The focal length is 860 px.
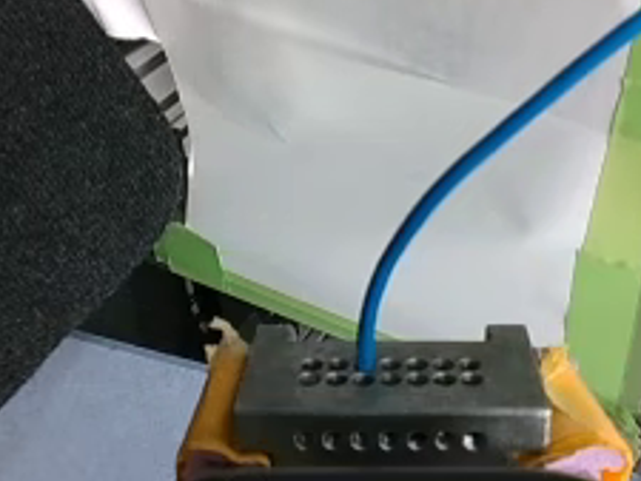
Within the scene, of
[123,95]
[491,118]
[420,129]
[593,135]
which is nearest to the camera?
[593,135]

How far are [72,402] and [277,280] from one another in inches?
7.45

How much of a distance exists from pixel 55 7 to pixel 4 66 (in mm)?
47

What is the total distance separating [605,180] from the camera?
0.348 metres

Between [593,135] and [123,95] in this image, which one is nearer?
[593,135]

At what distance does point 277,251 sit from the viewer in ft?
1.745

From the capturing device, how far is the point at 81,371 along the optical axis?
59.2 centimetres

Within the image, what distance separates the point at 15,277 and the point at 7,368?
4.9 cm

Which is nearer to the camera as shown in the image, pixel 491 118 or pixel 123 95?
pixel 491 118

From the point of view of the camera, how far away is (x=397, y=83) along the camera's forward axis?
389 millimetres

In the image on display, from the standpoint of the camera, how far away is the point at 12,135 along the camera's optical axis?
466 mm

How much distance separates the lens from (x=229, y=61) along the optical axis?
0.466 metres

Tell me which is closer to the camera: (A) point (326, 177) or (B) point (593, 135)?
(B) point (593, 135)

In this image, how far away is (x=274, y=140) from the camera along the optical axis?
1.566 feet

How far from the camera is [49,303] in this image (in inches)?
19.00

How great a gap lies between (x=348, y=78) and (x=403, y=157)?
0.046 m

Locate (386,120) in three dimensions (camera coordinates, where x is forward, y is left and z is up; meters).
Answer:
(0.408, -0.031, 0.057)

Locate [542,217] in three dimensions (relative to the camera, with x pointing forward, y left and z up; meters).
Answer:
(0.380, -0.100, 0.010)

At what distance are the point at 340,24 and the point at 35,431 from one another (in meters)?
0.437

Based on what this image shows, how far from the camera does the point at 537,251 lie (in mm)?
397

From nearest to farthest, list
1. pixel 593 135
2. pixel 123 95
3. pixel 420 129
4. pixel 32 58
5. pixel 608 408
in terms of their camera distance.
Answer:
1. pixel 593 135
2. pixel 420 129
3. pixel 608 408
4. pixel 32 58
5. pixel 123 95

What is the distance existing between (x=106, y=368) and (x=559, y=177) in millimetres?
344

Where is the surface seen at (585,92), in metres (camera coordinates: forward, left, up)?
(0.327, -0.102, 0.057)
